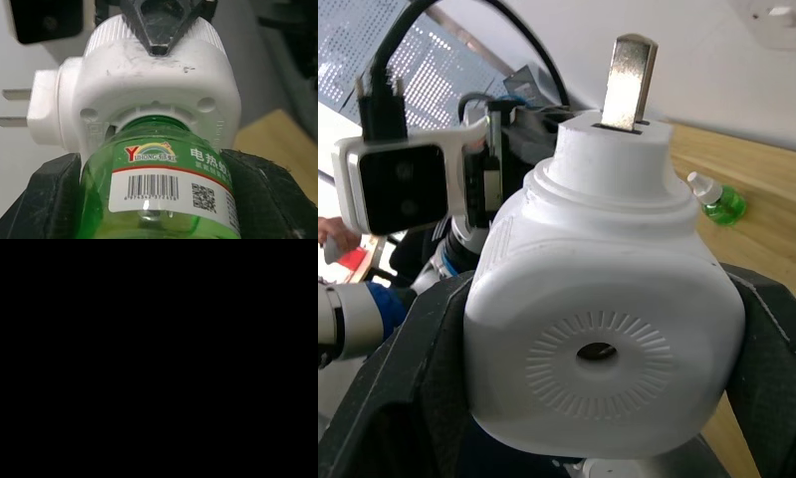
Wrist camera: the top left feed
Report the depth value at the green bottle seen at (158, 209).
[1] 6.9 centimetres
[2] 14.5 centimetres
1
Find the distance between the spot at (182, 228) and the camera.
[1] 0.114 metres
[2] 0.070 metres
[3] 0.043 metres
2
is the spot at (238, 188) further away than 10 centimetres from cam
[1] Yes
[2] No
2
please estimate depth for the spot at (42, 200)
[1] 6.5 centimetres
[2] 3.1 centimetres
1
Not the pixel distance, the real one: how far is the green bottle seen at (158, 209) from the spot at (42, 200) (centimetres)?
2.5 centimetres.
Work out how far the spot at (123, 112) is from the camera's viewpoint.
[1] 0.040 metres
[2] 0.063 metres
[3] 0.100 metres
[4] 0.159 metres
3
